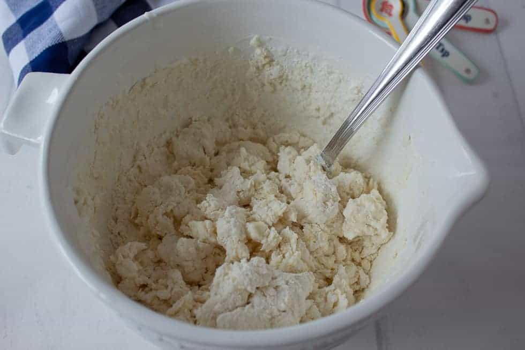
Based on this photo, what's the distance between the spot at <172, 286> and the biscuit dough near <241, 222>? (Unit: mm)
Looks like 47mm.
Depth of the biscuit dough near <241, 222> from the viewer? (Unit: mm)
Roughly 383mm.
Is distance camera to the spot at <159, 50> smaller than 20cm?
no
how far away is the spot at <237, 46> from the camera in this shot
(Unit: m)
Depth: 0.422m.
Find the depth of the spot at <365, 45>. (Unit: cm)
Approximately 39.7cm.
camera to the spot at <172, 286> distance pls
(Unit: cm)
36.7cm.
